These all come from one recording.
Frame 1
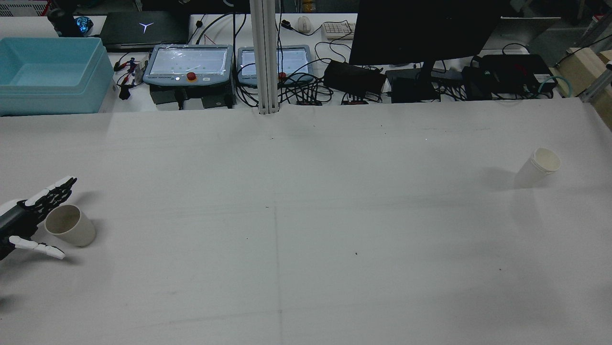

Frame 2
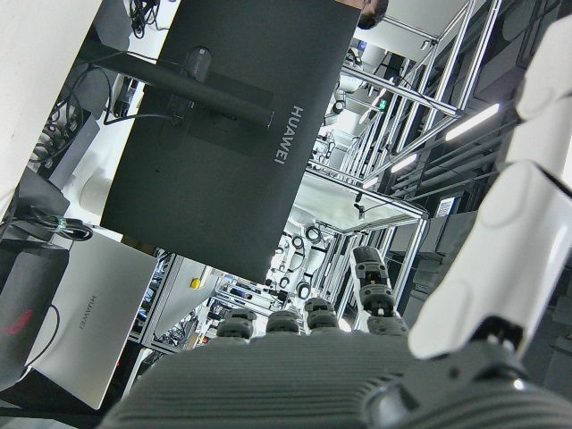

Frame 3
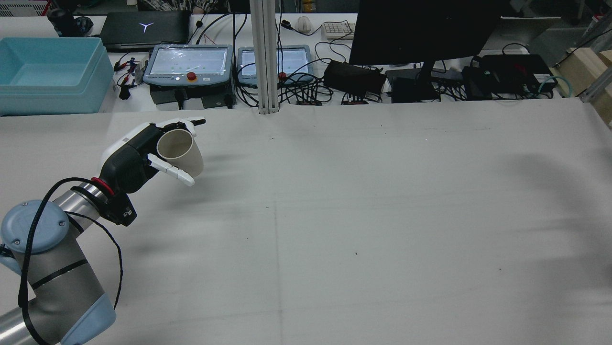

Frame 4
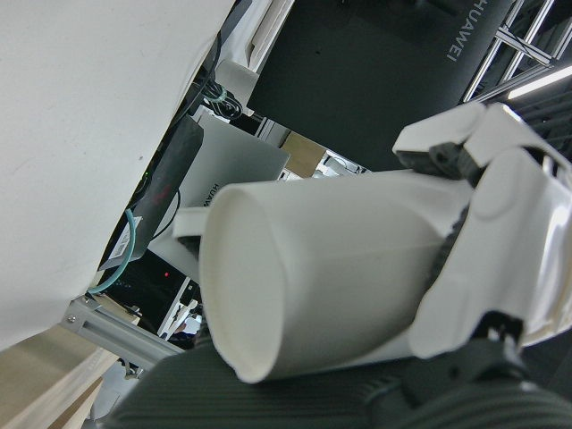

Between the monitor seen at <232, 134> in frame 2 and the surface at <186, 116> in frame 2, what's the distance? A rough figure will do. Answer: About 9 cm.
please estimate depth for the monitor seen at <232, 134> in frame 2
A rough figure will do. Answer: Looks like 73 cm.
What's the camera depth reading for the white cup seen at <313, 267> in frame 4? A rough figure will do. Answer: Its depth is about 10 cm.
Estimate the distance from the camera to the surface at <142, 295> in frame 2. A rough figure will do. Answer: Roughly 82 cm from the viewpoint.
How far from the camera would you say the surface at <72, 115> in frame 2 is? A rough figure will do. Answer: About 70 cm from the camera.
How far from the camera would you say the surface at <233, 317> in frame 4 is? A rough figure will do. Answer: It's 11 cm away.
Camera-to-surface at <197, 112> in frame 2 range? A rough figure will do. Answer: The camera is 74 cm from the surface at <197, 112> in frame 2.
